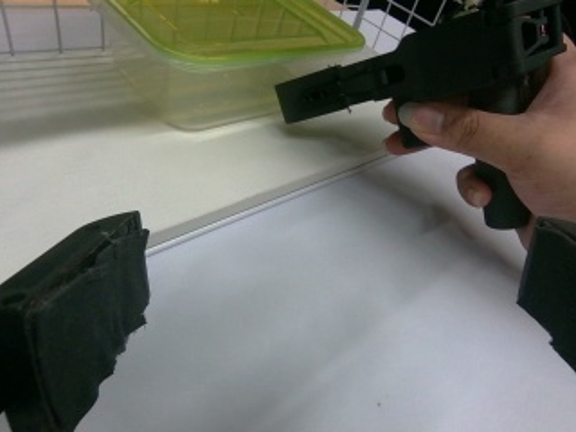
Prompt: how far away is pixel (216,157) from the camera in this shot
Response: approximately 21.6 centimeters

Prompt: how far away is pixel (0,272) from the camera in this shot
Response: approximately 14.1 centimeters

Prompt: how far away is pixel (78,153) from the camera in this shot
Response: approximately 19.0 centimeters

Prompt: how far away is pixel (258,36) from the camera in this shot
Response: approximately 30.6 centimeters

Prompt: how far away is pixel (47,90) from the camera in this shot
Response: approximately 21.8 centimeters

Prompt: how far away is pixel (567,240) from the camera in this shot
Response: approximately 7.6 centimeters

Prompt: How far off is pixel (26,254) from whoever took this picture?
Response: approximately 14.8 centimeters

